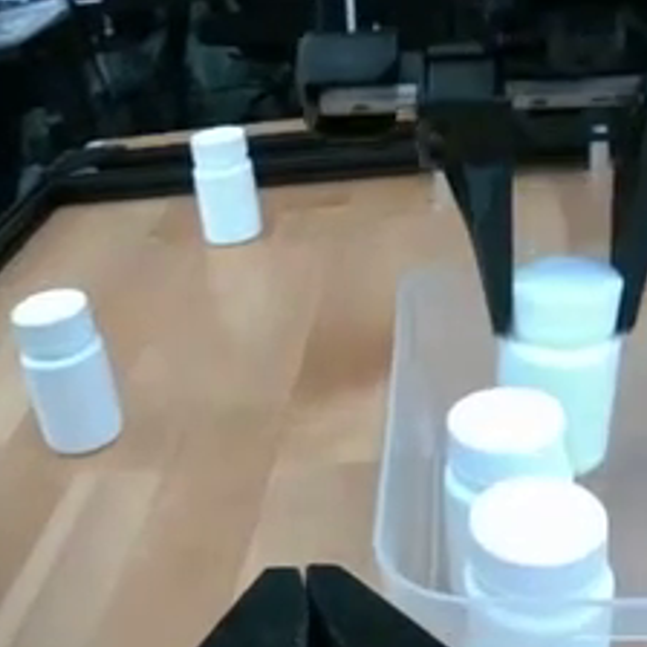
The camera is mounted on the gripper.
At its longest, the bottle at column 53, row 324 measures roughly 8 cm.
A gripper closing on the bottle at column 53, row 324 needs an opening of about 4 cm.
